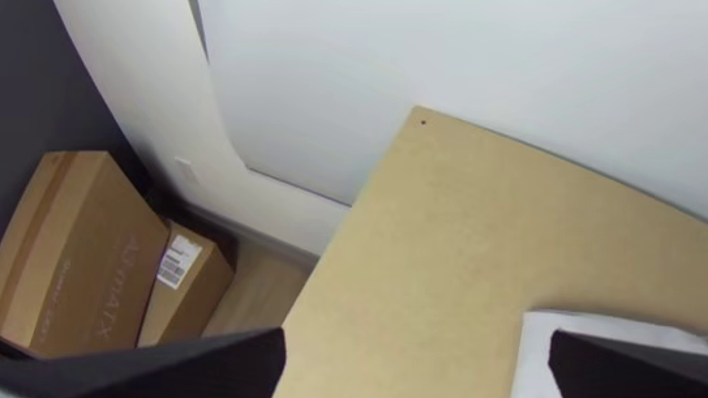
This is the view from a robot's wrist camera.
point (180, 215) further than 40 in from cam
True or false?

true

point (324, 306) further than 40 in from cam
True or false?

false

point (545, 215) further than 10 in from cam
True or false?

true

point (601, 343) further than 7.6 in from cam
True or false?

false

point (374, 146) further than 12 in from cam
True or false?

true

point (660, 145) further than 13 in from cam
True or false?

true

